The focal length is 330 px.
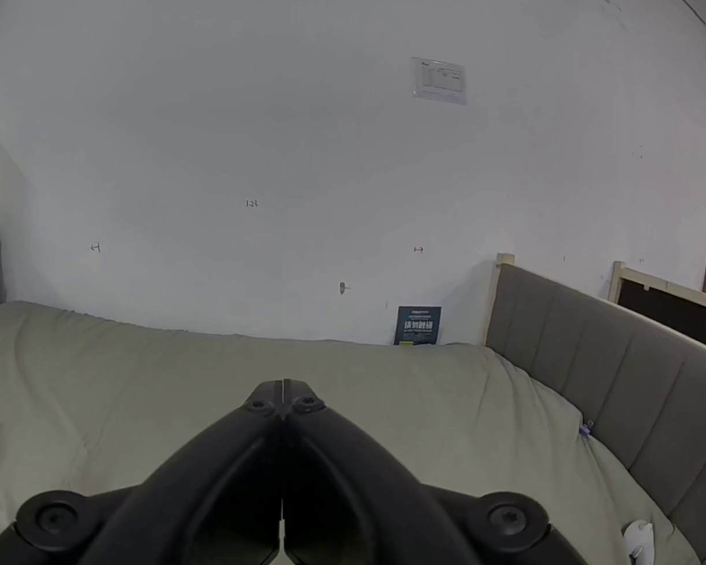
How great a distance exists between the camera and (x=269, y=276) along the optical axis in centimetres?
114.9

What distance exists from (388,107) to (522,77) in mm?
648

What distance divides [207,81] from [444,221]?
101.4cm

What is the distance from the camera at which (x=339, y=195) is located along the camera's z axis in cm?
111.9

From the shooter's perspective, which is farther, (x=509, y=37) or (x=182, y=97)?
(x=509, y=37)

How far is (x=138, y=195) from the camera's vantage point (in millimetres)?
997

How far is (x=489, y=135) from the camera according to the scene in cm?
114.9

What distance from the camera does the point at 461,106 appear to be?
1106 mm

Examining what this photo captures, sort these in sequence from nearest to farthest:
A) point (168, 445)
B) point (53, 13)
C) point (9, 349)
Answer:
point (168, 445) < point (9, 349) < point (53, 13)

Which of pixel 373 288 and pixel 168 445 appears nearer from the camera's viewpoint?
pixel 168 445

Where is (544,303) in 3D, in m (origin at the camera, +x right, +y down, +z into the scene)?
(0.589, 0.077, 0.914)

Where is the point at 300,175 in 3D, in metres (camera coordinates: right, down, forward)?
(-0.175, -0.369, 1.080)

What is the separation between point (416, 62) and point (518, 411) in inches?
46.32

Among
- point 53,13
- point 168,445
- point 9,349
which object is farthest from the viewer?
point 53,13

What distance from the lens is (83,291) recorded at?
1.041 meters

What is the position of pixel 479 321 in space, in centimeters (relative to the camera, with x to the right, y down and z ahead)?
(53.2, 16.7, 132.6)

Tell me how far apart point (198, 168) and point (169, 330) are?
600 mm

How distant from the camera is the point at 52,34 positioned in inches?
28.11

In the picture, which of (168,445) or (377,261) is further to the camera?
(377,261)

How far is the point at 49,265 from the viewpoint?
0.988m

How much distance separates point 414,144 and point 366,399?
0.861m

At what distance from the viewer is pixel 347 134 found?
3.511ft

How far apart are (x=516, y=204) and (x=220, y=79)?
1.235m
